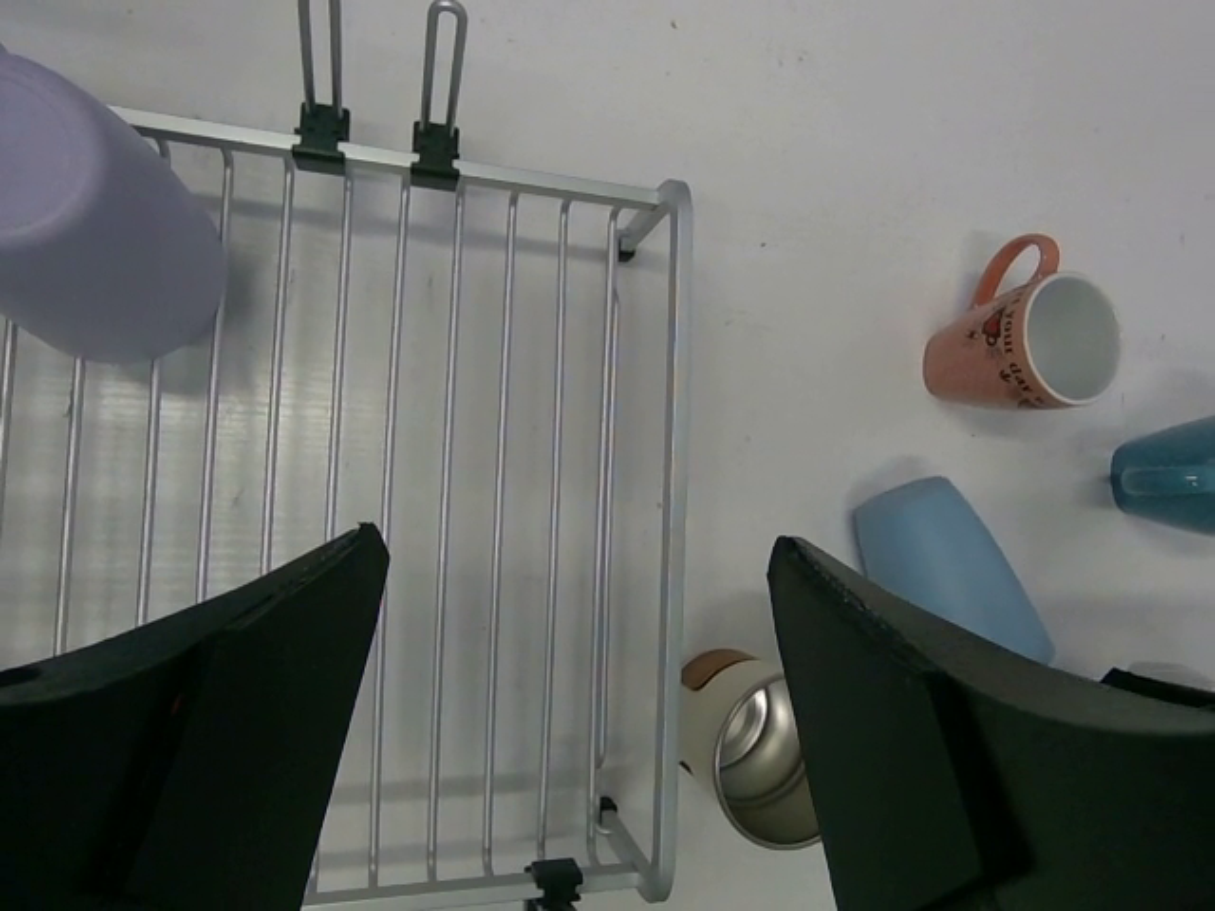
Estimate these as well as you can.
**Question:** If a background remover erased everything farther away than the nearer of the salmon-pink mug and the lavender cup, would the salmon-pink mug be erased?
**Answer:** yes

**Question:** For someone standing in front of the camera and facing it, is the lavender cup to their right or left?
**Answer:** right

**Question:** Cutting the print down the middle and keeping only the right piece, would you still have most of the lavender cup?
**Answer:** no

